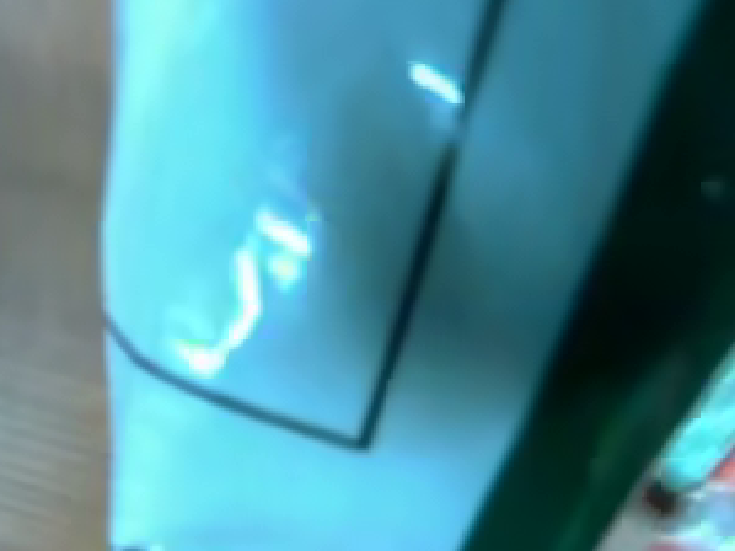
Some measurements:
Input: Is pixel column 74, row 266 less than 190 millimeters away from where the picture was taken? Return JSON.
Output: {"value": false}
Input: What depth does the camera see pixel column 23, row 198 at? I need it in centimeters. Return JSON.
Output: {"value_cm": 27.0}
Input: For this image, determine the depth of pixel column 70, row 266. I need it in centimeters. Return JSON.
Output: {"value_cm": 27.8}
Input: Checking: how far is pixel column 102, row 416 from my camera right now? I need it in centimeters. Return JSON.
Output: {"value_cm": 30.0}
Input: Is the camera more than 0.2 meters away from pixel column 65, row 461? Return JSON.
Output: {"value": true}
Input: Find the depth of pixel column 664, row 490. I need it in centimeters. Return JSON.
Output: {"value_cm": 29.3}
